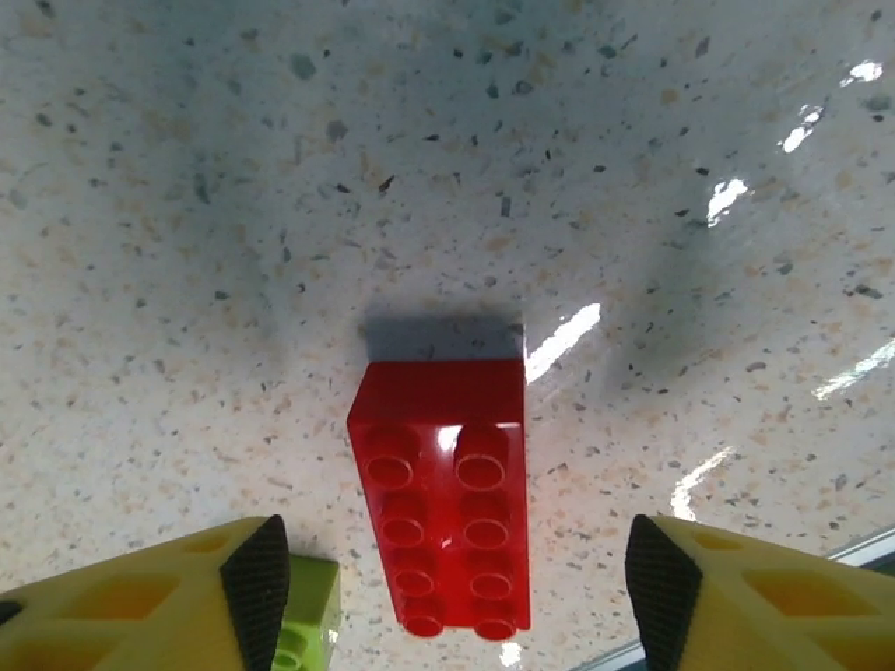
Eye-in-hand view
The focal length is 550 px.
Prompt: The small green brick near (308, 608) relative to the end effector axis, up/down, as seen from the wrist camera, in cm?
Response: 5.1 cm down

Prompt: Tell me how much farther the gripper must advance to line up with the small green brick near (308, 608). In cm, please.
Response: ~2.6 cm

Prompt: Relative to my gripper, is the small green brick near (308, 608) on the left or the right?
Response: Left

